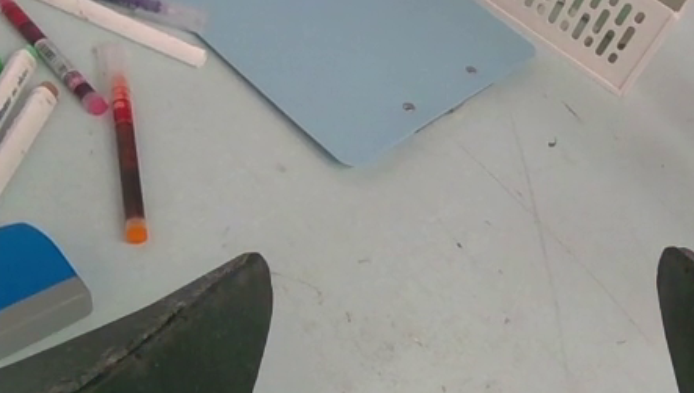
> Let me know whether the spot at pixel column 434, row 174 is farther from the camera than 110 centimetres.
no
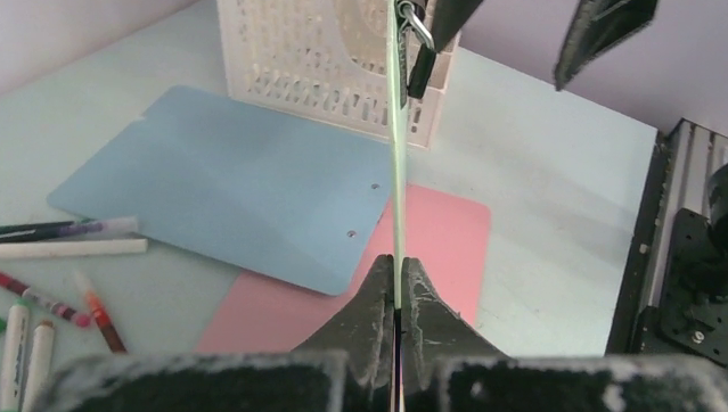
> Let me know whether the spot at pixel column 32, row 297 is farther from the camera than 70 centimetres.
no
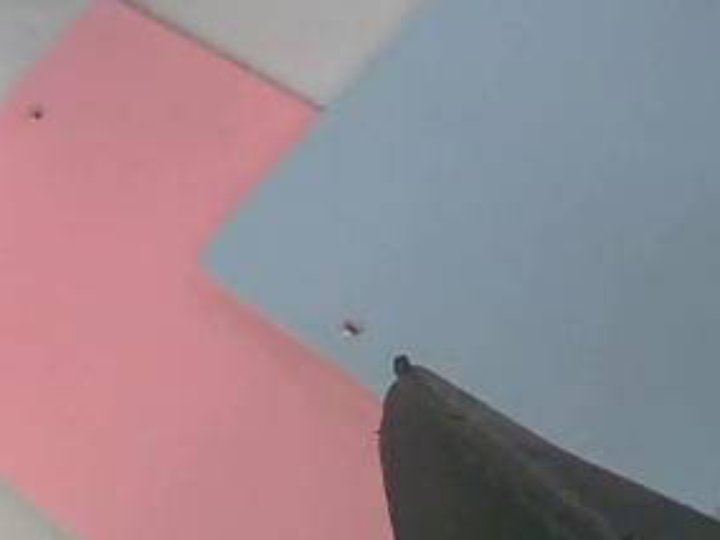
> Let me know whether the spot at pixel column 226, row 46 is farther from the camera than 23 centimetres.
yes
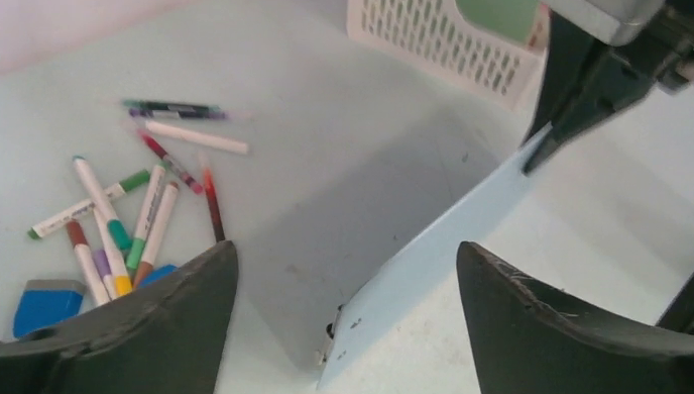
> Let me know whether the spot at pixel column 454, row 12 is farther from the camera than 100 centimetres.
no
